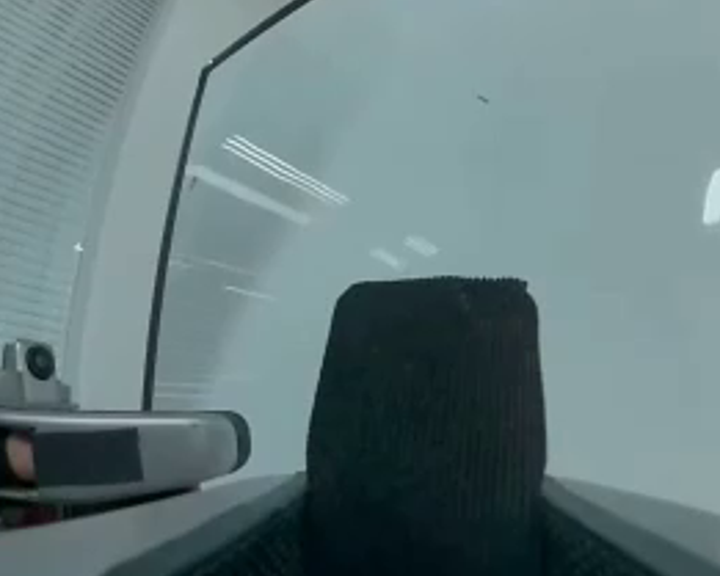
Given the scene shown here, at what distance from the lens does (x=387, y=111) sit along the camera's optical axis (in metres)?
0.328

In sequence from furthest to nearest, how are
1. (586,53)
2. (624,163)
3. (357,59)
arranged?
(357,59)
(586,53)
(624,163)

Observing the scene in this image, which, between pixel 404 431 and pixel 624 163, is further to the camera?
pixel 624 163

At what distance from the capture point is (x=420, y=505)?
0.084 metres

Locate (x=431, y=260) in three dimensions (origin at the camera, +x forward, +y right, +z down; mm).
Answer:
(269, 47, -18)

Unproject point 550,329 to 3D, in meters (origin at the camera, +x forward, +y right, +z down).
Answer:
(0.211, 0.103, 0.023)

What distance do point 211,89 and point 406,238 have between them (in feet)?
1.490

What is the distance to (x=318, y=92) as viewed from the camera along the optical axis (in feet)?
1.295

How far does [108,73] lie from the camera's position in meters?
0.832

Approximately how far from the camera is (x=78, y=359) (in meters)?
0.728

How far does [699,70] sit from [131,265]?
94.0 centimetres

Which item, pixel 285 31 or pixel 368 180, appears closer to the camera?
pixel 368 180

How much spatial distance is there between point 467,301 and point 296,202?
298 mm

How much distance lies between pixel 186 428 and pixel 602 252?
0.215 meters

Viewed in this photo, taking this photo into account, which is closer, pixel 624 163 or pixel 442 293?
pixel 442 293

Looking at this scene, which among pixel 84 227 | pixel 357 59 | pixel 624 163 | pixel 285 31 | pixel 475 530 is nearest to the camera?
pixel 475 530

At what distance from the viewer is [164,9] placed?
0.929 m

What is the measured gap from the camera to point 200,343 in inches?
16.69

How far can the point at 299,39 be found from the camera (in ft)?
1.477

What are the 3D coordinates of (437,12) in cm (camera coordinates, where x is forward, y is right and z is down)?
(32.2, 6.3, -24.4)

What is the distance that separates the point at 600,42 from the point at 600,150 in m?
0.085

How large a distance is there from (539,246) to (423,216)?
8.6 centimetres

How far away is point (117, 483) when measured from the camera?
0.134 meters
